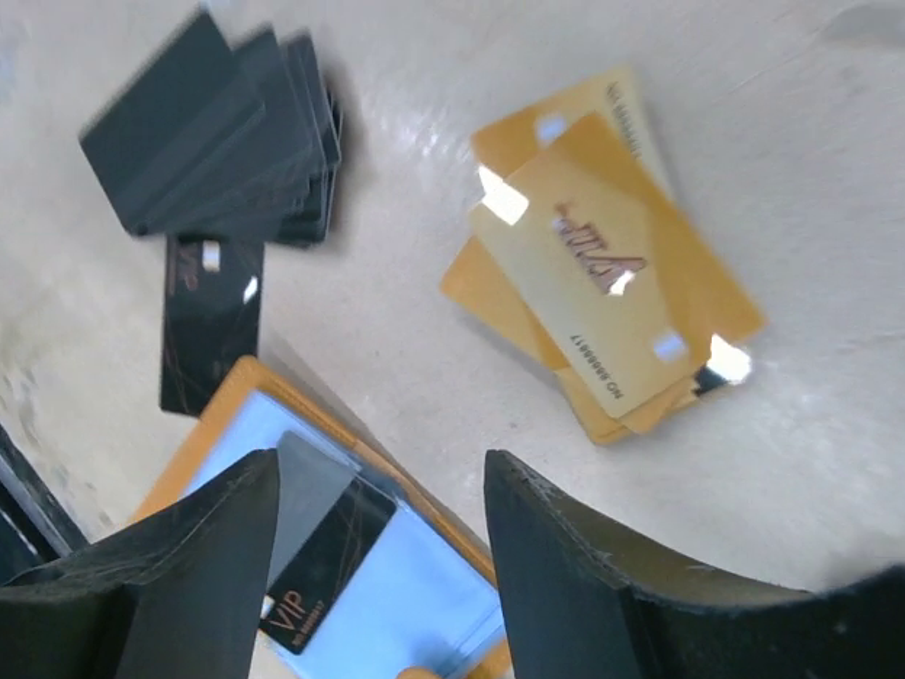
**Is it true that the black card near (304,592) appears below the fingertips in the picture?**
yes

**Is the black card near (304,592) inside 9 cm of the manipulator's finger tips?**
no

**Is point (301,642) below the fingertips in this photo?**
yes

